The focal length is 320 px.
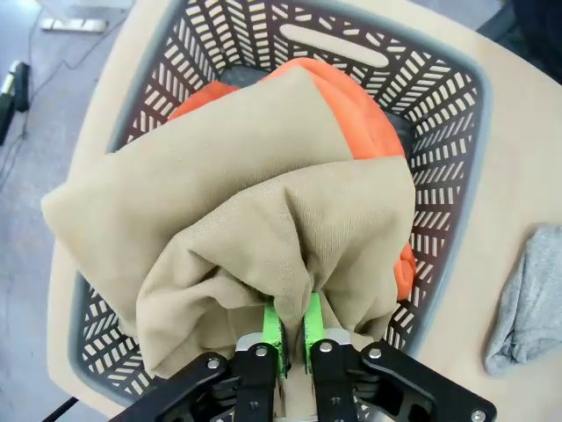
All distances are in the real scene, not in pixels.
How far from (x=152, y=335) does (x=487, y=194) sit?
0.332m

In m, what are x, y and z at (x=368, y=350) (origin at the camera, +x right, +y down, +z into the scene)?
(0.030, 0.047, 0.099)

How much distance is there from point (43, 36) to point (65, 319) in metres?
1.743

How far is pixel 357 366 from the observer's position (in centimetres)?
9.7

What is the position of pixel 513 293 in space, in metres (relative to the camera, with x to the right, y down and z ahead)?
(0.257, 0.090, 0.277)

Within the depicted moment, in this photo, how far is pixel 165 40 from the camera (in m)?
0.181

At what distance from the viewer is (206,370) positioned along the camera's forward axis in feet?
0.298

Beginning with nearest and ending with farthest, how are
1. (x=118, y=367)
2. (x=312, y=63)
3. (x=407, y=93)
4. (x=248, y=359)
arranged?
(x=248, y=359)
(x=312, y=63)
(x=118, y=367)
(x=407, y=93)

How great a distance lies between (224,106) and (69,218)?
9.3 centimetres

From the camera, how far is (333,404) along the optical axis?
0.247ft

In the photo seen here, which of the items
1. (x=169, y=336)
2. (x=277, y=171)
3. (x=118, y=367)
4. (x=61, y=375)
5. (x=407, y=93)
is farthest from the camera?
(x=61, y=375)

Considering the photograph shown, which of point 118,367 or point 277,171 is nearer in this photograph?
point 277,171

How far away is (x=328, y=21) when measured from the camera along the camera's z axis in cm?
18.5

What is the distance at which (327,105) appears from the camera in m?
0.144

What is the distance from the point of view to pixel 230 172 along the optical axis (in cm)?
13.9

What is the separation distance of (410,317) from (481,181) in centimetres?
19.6

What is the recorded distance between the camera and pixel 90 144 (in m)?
0.304

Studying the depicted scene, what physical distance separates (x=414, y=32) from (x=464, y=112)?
0.067m

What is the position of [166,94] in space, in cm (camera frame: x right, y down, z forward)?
(-8.1, -8.3, 20.9)

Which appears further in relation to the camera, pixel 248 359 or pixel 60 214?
pixel 60 214

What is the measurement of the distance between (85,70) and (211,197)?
1.510 metres

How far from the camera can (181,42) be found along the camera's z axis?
0.655ft

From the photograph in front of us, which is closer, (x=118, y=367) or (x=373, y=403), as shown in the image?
(x=373, y=403)
